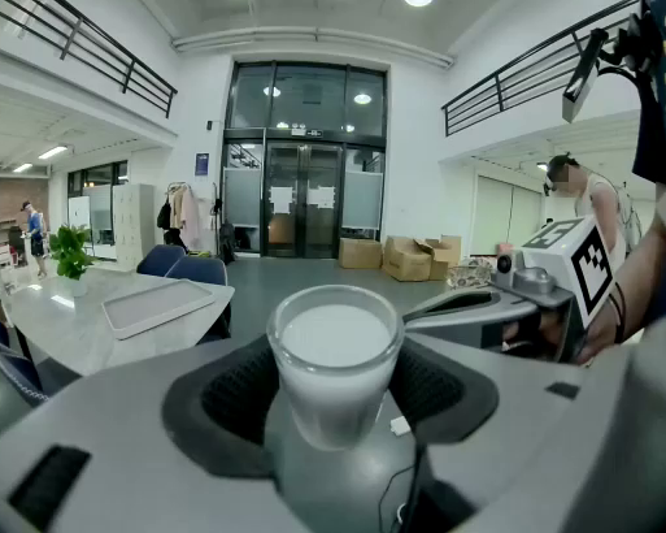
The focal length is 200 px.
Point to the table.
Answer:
(53,329)

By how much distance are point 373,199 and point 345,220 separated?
0.779 metres

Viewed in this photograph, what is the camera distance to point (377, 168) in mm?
3972

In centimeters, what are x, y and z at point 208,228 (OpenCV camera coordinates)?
(-228.2, -65.2, 317.9)

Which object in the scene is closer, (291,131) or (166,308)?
(166,308)

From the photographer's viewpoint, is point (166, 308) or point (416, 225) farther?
point (416, 225)

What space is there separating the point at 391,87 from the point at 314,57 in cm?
183.4

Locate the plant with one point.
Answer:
[72,252]

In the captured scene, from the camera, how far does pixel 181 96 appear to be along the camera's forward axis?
8.571ft

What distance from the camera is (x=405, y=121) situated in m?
3.381

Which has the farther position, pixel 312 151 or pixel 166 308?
pixel 312 151

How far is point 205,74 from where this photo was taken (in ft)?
8.352

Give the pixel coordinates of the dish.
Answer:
(159, 306)

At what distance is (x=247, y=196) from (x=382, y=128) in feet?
11.102

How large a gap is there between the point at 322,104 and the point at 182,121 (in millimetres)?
3078

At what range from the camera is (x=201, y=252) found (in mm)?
3377

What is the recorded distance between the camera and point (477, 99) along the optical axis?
2.371 metres

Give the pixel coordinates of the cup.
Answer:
(335, 352)

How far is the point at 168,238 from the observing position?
2983 mm

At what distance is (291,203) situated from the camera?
12.938 ft

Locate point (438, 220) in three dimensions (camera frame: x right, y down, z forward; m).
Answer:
(2.435, -1.020, 4.112)
